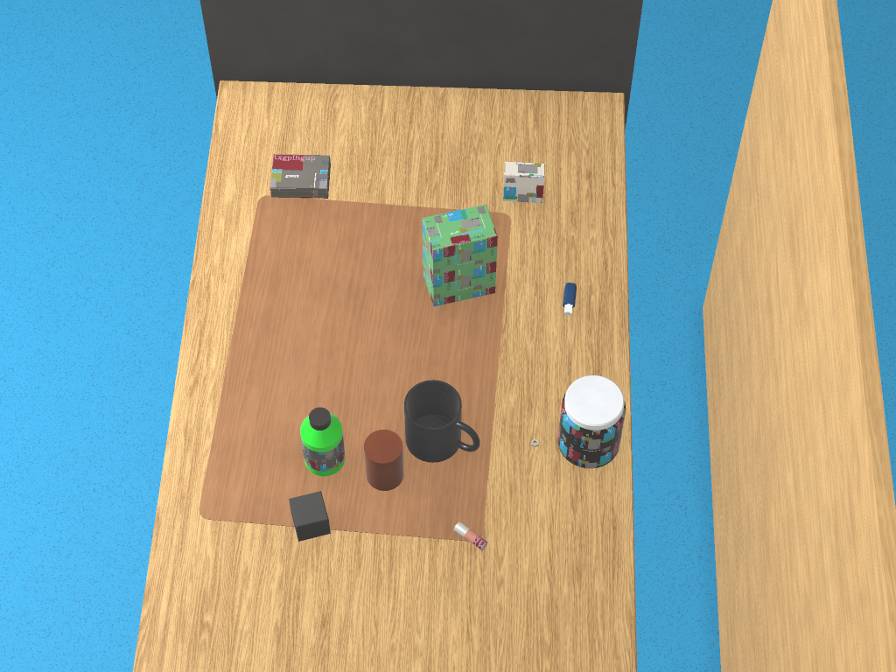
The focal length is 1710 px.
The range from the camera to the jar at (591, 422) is 2.3 m.
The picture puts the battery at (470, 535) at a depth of 2.4 m.
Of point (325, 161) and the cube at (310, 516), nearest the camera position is the cube at (310, 516).
